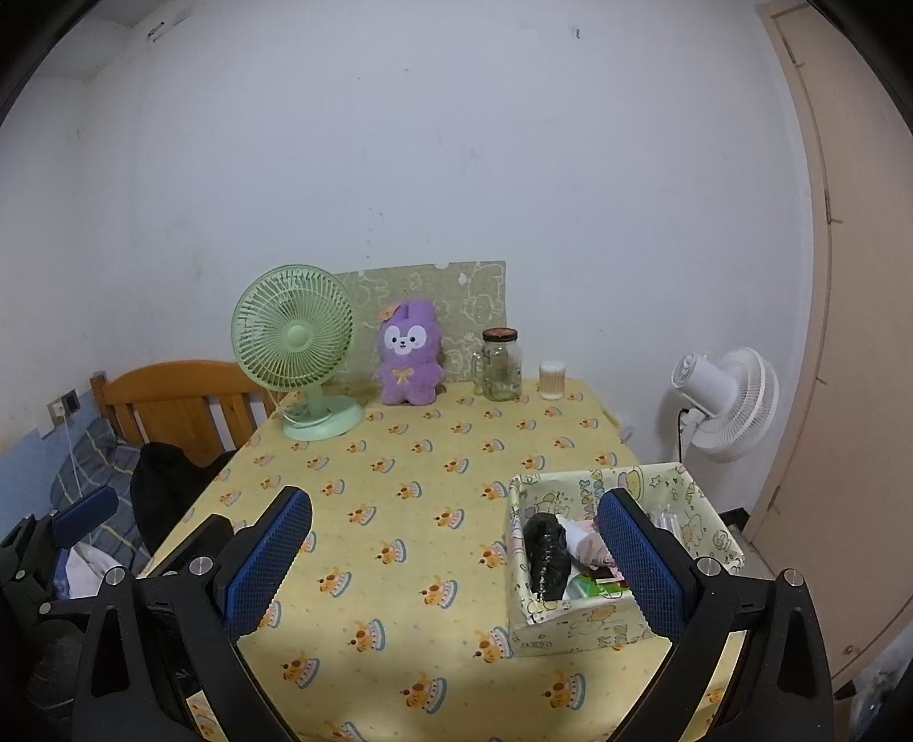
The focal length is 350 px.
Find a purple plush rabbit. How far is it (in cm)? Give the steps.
Location: (410, 372)
Opposite edges: (411, 301), (411, 403)
Size in the image = 403 − 301 = 102 px
Real size ≈ 22.1 cm
Distance = focal length × real size ÷ size in the image = 350 × 22.1 ÷ 102 = 75.8 cm
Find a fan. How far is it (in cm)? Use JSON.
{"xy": [293, 326], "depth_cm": 50.3}
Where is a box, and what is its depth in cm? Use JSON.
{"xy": [553, 627], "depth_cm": 20.6}
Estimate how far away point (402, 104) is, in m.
0.58
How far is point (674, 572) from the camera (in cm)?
6.2
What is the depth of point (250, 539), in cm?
7.7
